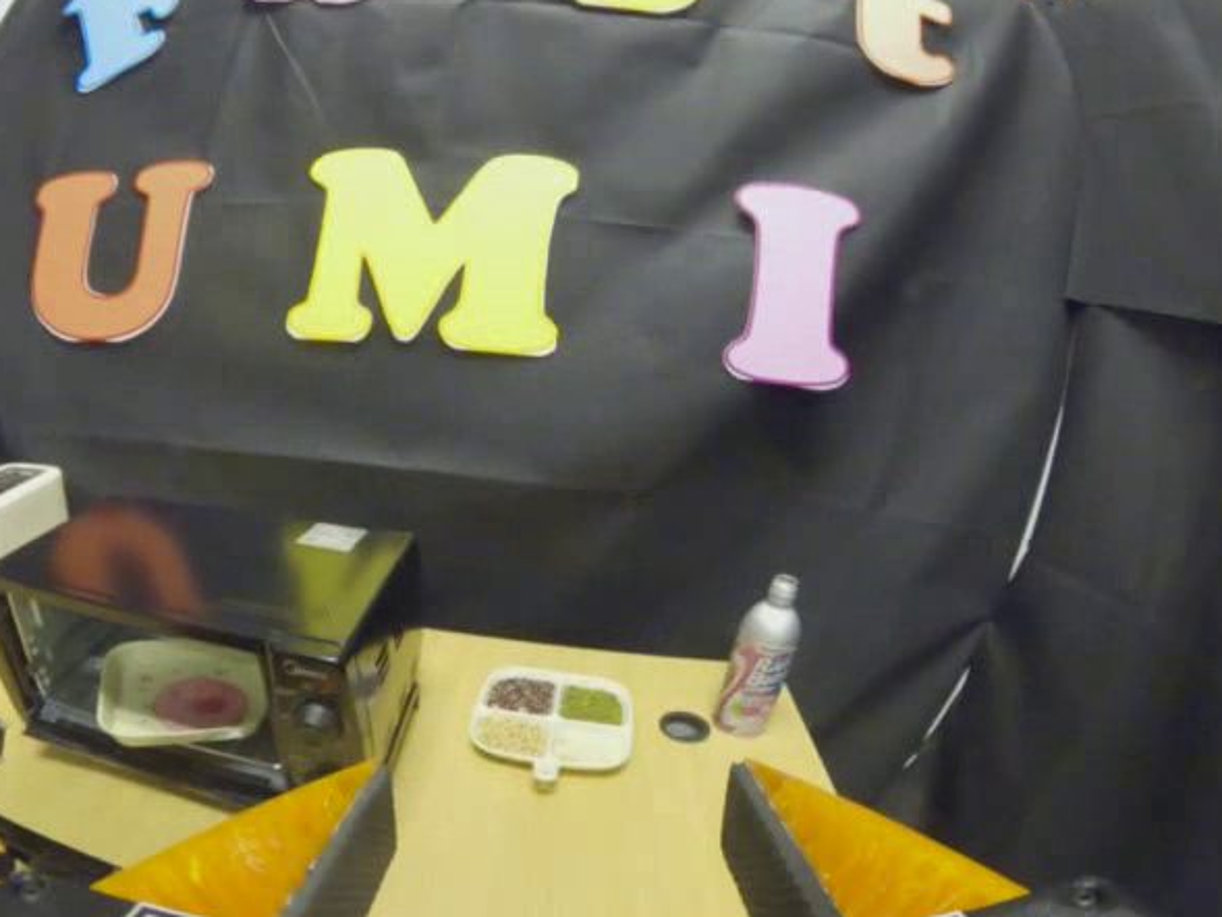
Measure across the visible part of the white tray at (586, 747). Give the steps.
Physical size ≈ 16.6 cm
Edges: (472, 718), (632, 739)
Size in pixels = √((632 - 472)² + (739 - 718)²) = 161 px
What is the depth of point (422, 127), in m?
0.686
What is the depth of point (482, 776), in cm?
57.3
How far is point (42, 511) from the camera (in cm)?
61.3
